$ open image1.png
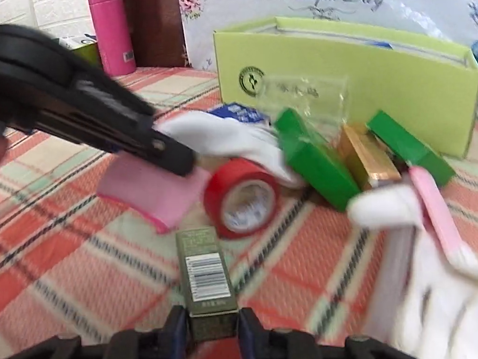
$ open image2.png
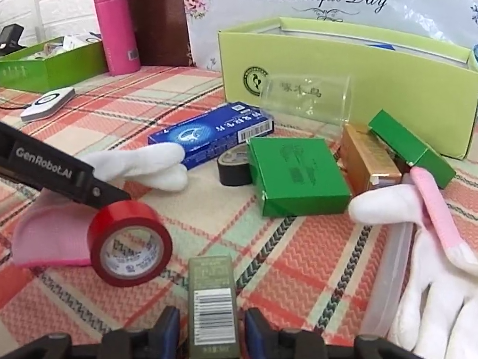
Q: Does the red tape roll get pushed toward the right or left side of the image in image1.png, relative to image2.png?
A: right
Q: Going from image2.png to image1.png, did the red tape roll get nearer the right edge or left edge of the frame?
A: right edge
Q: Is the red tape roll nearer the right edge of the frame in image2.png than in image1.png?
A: no
